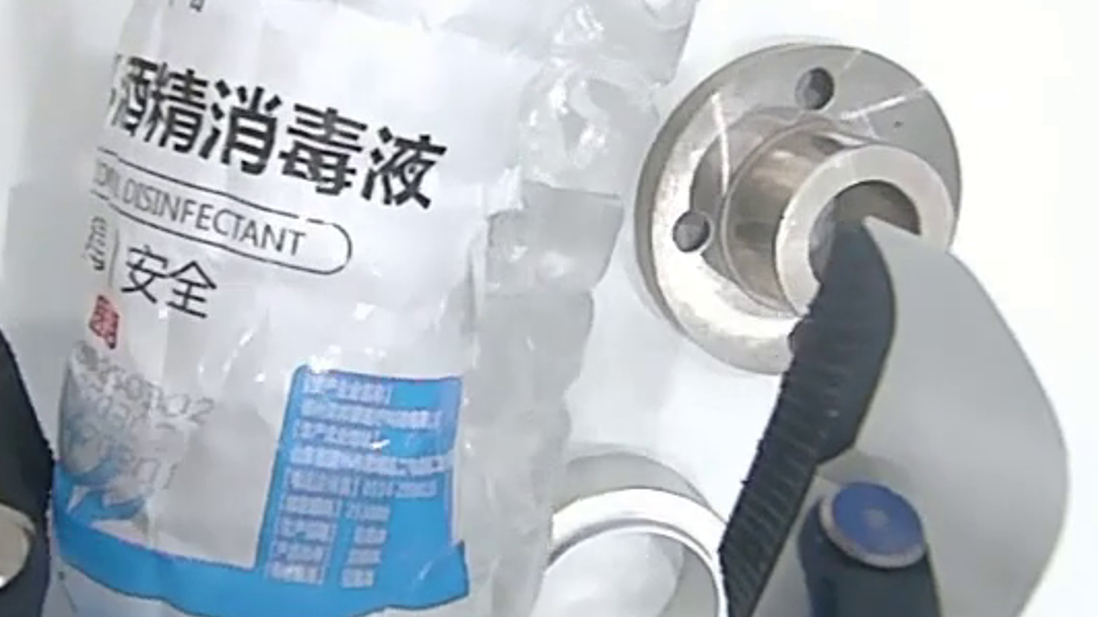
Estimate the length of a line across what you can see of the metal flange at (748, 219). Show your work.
Real size ≈ 5.9 cm
Opposite edges: (649, 294), (924, 89)
Size in pixels = sqrt((924 - 649)^2 + (294 - 89)^2) = 343 px
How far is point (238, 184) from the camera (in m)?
0.105
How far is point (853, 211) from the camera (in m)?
0.161
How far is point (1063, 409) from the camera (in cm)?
19.6
